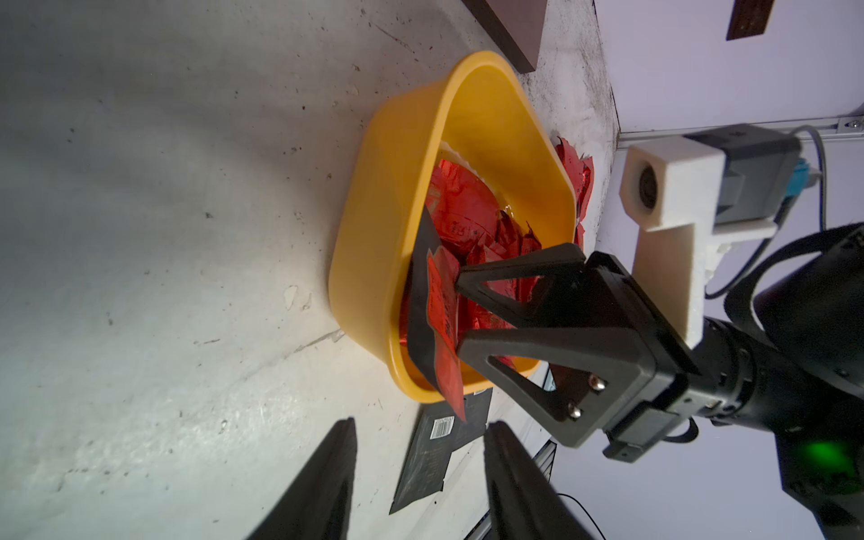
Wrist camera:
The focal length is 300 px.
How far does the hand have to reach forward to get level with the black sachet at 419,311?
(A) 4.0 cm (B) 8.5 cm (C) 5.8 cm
A
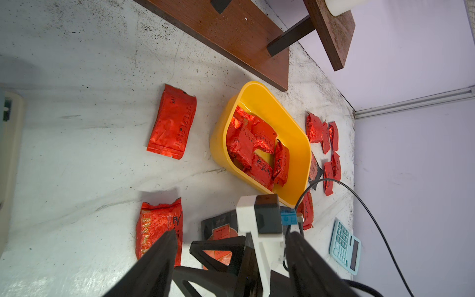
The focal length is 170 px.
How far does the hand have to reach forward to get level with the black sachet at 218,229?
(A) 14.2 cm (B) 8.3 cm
A
